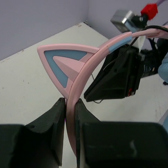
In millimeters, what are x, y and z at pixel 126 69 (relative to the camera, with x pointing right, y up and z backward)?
(76, 25, -250)

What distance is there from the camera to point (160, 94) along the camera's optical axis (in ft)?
2.087

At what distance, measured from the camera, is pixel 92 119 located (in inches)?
3.33

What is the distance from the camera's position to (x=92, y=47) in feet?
0.389

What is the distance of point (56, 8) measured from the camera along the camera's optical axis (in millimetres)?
709

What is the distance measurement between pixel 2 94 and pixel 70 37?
49.1 centimetres

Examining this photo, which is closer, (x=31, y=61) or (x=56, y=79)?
(x=56, y=79)

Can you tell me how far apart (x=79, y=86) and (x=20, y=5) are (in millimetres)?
616

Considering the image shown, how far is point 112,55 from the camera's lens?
273 millimetres

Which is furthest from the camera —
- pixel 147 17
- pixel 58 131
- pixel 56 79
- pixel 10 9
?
pixel 10 9

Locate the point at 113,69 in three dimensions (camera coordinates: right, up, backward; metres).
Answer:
(0.055, 0.027, -0.256)

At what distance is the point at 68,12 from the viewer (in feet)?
2.551

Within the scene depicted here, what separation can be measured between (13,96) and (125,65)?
484 millimetres

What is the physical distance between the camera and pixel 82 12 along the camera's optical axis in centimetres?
86.8

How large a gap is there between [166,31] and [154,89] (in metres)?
0.576

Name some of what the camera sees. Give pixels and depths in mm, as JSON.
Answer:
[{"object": "cat ear", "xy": [62, 64], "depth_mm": 120}]

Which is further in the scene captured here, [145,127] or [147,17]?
[147,17]

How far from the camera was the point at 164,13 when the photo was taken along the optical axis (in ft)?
2.010
